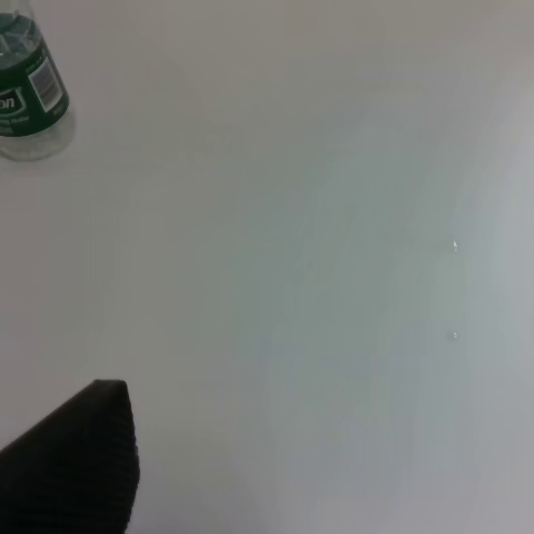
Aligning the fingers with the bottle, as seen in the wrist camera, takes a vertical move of 0.3 cm up.
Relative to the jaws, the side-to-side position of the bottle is 20.6 cm left.
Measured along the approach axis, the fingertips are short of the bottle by 34.1 cm.
